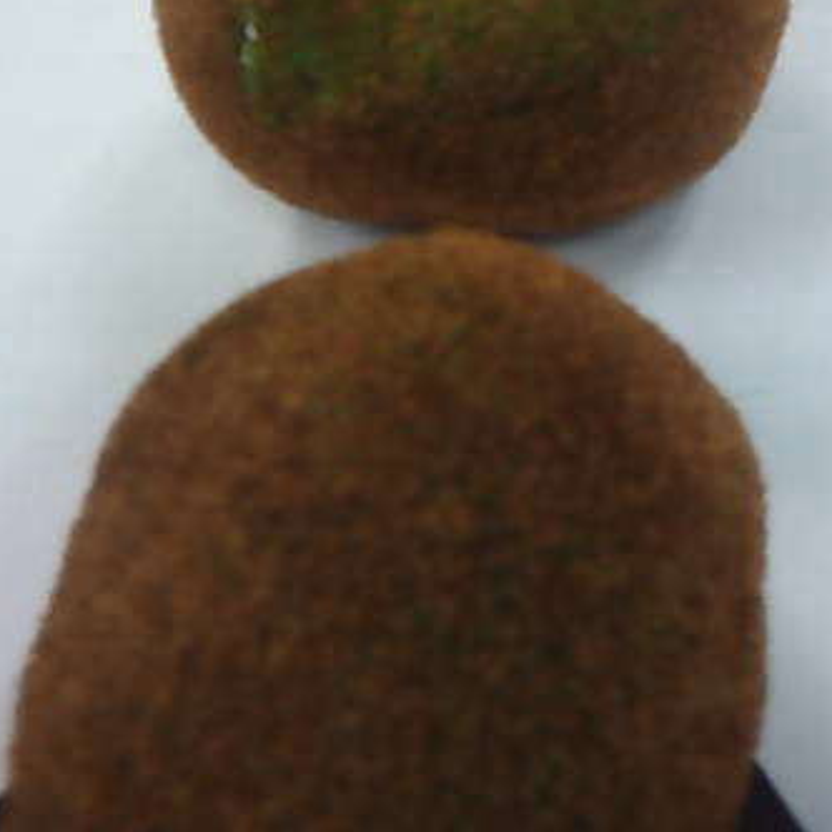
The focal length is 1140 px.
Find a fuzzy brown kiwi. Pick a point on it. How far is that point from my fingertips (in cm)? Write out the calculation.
Where the fingertips would meet: pixel (401, 713), depth ≈ 9.6 cm
Fuzzy brown kiwi: pixel (407, 600), depth ≈ 7.2 cm
Ahead = object depth - fingertip depth = 7.2 - 9.6 = -2.4 cm
Right of the fingertips ≈ 0.3 cm
Down from the fingertips ≈ -1.6 cm
Straight-line distance = √(ahead² + right² + down²) = √((-2.4)² + 0.3² + (-1.6)²) = 2.9 cm
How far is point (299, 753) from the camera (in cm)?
6.8
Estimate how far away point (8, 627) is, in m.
0.129
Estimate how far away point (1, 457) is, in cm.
14.0
